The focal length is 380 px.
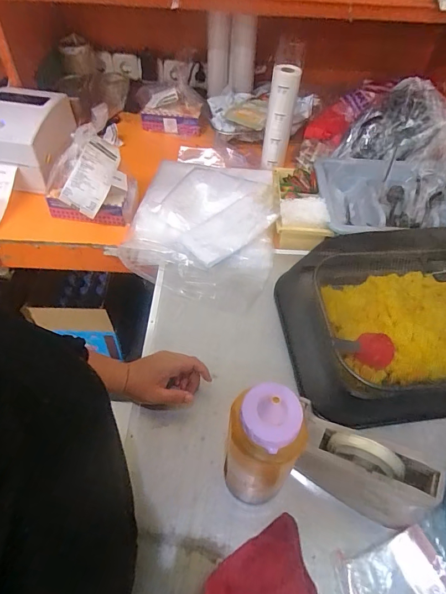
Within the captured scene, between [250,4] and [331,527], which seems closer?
[331,527]

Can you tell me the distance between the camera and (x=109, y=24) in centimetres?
126.4

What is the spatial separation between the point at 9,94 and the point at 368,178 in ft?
2.982

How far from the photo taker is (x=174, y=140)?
3.903 feet

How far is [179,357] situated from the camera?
0.580m

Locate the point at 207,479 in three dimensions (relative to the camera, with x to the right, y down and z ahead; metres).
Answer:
(-0.022, 0.253, 0.523)

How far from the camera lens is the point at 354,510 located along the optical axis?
1.656 feet

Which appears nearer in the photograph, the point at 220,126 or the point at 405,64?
the point at 220,126

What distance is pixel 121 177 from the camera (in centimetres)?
84.9

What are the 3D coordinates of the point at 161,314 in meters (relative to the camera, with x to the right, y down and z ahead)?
(-0.113, 0.031, 0.695)

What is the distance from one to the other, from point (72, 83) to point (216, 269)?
936 millimetres

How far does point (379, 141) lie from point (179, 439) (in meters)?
0.845

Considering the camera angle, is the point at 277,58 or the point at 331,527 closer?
the point at 331,527

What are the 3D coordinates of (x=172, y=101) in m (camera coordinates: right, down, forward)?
(-0.154, -0.603, 1.159)

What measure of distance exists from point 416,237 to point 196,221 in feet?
1.496

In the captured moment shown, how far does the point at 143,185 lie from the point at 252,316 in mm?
768

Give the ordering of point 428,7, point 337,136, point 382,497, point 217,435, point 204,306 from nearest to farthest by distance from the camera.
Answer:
point 382,497 < point 217,435 < point 204,306 < point 428,7 < point 337,136

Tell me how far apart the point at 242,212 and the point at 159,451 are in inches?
20.45

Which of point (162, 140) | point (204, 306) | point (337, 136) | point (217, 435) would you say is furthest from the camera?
point (162, 140)

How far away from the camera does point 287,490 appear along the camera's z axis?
514mm

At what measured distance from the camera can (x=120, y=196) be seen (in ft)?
2.763

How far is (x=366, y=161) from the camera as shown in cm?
95.8

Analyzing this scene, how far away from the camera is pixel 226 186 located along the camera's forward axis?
3.018ft
